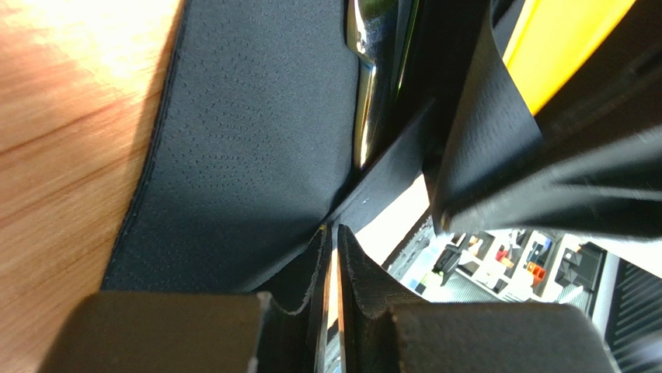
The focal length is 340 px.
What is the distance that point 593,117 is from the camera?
0.100 m

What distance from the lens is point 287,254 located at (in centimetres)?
12.8

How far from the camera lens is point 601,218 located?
0.126 meters

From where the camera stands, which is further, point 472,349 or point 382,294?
point 382,294

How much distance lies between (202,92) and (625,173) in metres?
0.127

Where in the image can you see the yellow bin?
(559, 39)

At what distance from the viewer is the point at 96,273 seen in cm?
6.7

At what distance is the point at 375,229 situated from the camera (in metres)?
0.238

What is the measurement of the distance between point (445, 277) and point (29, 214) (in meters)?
4.338

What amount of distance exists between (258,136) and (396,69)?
6.1 centimetres

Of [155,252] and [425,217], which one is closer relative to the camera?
[155,252]

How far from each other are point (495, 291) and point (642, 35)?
4.428 metres

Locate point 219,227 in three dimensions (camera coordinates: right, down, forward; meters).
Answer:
(-0.031, 0.010, 0.088)

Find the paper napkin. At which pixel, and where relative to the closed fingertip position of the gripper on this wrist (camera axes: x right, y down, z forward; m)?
[249, 140], offset (-0.020, -0.030, -0.069)

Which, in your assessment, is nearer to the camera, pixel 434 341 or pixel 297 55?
pixel 434 341

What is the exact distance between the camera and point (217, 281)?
3.93 inches

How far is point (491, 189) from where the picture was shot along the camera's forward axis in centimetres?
11.7

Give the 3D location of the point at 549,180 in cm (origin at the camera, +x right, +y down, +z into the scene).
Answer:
(6.9, -0.3, 10.8)

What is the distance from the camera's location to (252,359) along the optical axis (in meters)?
0.032
